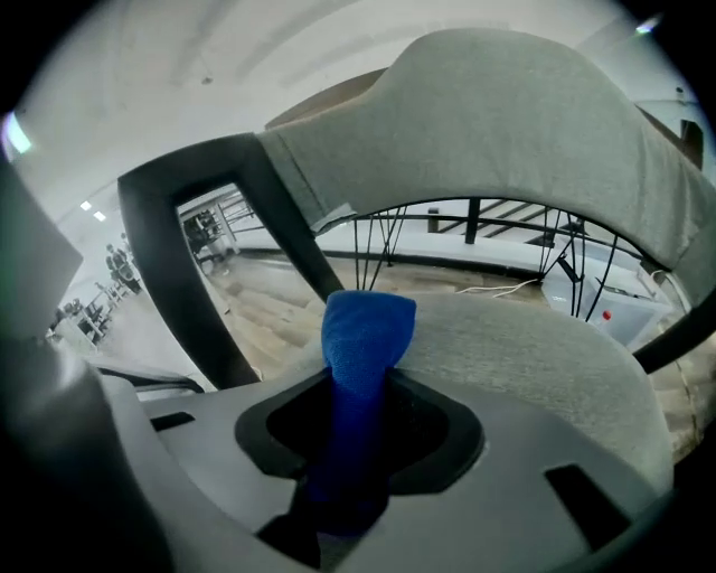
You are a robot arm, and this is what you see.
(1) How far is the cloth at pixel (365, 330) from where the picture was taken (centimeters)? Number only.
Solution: 10.4
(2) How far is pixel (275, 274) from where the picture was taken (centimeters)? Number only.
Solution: 123.9
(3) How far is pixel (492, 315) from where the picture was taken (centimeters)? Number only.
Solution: 14.7
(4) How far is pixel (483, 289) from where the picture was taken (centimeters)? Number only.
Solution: 72.5
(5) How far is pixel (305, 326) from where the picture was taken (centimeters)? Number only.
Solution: 77.2
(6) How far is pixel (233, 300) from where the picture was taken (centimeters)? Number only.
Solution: 108.2
